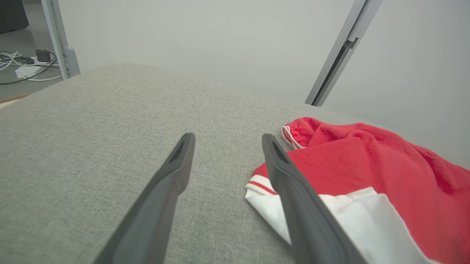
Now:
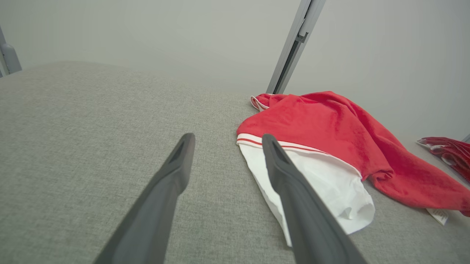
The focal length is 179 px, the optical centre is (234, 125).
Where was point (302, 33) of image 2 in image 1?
[352, 39]
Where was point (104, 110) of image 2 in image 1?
[170, 113]
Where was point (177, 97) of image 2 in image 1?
[231, 102]
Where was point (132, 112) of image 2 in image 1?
[194, 116]
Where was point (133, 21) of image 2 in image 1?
[182, 26]
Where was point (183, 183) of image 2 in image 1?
on the gripper
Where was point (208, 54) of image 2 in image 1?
[250, 58]
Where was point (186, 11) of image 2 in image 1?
[233, 16]
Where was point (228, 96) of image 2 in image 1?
[278, 103]
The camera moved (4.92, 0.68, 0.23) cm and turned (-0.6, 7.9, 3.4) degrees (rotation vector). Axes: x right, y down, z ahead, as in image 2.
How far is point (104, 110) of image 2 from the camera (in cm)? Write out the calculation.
In image 1: (170, 113)
Lens distortion: small
With the camera's turn undone = (170, 113) rotated by (0.6, -7.9, -3.4) degrees = (140, 115)
Shift in x = 140 - 104 = 36 px
Pixels from centre = 140 - 234 = -94 px
Depth = (focal length · move right - pixels from centre · move ahead) / shift = (179 · 4.92 - (-94) · 0.23) / 36 = (880.68 - (-21.62)) / 36 = 902.3 / 36 = 25.1 cm
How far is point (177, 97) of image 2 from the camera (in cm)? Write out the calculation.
In image 1: (231, 102)
Lens distortion: small
With the camera's turn undone = (231, 102) rotated by (0.6, -7.9, -3.4) degrees = (205, 101)
Shift in x = 205 - 177 = 28 px
Pixels from centre = 205 - 234 = -29 px
Depth = (focal length · move right - pixels from centre · move ahead) / shift = (179 · 4.92 - (-29) · 0.23) / 28 = (880.68 - (-6.67)) / 28 = 887.35 / 28 = 31.7 cm
